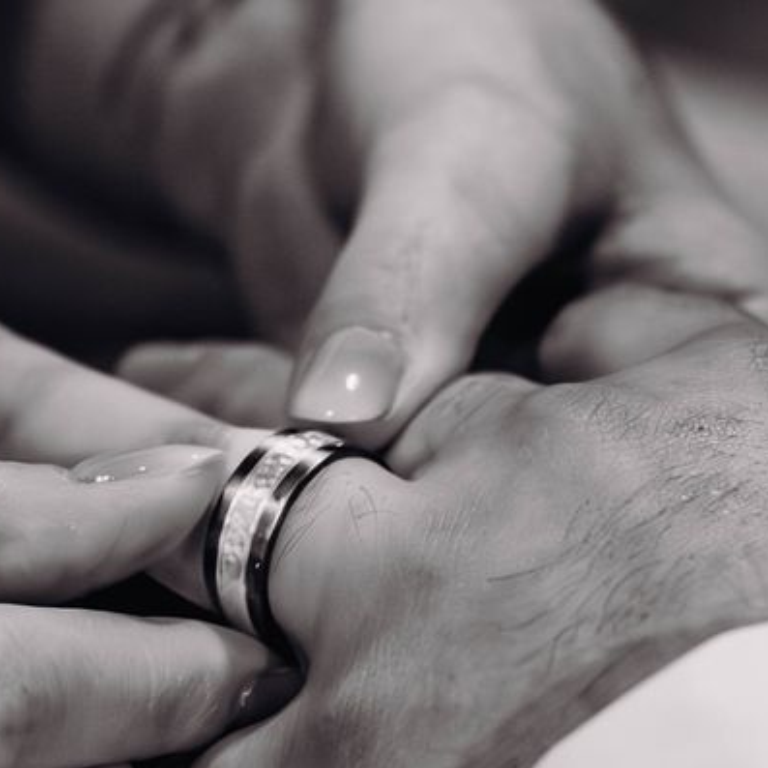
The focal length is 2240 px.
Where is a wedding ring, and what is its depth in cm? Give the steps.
Location: (262, 525)
Edges: (225, 618), (296, 430)
Span in the image = sqrt((296 - 225)**2 + (618 - 430)**2) = 201 px
Physical span ~ 2.1 cm
Distance = focal length * physical span / span in the image = 2240 * 2.1 / 201 = 23.4 cm
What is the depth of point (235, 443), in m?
0.242
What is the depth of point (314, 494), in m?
0.234
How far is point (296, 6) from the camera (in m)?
0.325
